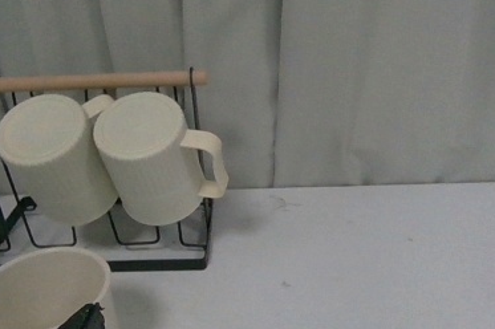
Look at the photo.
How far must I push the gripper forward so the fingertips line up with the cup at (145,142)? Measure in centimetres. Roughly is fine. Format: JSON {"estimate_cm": 30}
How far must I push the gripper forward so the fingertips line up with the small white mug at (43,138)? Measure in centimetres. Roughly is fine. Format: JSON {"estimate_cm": 30}
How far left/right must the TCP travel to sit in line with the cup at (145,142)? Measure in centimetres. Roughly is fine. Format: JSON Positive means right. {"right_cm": -9}
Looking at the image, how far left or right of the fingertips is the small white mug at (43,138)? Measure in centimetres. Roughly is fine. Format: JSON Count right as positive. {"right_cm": -18}
